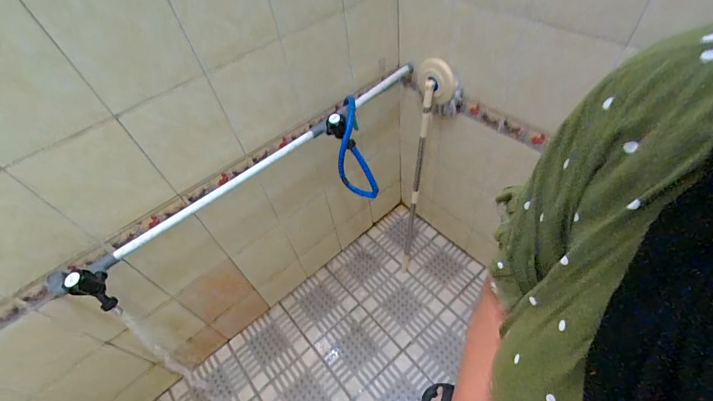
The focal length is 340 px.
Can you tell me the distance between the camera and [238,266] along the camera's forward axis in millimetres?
1203

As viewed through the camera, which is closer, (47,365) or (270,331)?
(47,365)

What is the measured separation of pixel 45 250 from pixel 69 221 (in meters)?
0.079

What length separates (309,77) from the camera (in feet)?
3.498

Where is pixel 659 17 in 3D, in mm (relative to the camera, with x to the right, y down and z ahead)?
(562, -340, 630)

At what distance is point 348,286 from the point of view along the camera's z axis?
146.7 cm

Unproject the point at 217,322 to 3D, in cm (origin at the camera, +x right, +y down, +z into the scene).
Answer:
(-50.9, 44.5, 123.9)

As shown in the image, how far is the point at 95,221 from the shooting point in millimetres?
782

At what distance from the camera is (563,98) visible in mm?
891

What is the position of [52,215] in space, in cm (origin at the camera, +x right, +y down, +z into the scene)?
(-64.2, 3.1, 71.5)

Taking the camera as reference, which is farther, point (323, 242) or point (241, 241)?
point (323, 242)

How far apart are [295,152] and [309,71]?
25.6 centimetres

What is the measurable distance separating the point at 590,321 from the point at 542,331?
0.136 feet

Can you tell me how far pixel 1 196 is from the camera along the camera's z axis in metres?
0.649

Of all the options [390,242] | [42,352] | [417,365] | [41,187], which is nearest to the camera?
[41,187]

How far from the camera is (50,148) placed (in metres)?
0.660

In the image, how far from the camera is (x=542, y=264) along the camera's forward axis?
256 millimetres

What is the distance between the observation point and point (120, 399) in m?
1.156

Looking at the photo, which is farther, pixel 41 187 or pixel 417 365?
pixel 417 365

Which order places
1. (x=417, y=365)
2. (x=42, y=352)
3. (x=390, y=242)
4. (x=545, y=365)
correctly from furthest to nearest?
(x=390, y=242), (x=417, y=365), (x=42, y=352), (x=545, y=365)

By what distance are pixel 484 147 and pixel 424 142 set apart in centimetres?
20.3

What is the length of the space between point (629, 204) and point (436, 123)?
957mm

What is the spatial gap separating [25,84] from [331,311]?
1152 mm
